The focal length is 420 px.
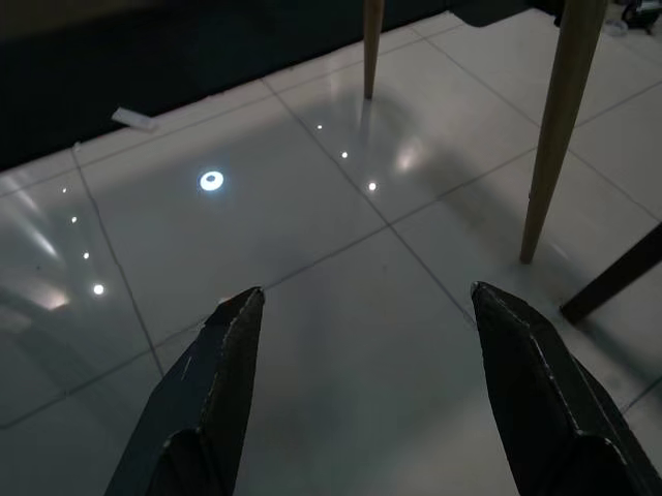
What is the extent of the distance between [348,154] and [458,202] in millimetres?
306

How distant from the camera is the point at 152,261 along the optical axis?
3.015 feet

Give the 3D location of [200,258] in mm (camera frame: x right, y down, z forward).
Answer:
(-296, 26, 925)

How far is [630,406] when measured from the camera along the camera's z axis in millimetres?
771

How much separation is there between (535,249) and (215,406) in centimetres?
93.5

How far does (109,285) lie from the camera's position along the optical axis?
34.93 inches

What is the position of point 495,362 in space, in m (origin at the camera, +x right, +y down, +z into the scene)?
(0.036, 0.026, 0.098)

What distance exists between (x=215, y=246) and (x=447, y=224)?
1.718 feet

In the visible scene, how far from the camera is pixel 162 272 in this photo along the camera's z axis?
0.907 metres

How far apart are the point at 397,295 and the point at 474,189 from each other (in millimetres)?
362

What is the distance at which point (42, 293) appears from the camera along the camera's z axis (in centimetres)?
87.7

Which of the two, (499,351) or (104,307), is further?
(104,307)

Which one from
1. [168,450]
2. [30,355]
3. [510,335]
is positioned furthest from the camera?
[30,355]

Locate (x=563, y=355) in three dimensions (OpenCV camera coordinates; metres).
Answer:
(0.042, 0.020, 0.080)

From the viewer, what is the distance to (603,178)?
1.084 metres

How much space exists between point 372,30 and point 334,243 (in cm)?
51.6

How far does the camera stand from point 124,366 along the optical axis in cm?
80.3

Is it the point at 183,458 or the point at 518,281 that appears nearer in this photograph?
the point at 183,458

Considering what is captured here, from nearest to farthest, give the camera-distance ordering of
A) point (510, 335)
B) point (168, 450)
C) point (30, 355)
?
point (168, 450), point (510, 335), point (30, 355)

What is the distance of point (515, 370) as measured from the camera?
0.287 ft

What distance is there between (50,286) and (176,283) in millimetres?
259

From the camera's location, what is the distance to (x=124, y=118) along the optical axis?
1157mm

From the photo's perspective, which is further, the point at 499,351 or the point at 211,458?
the point at 499,351
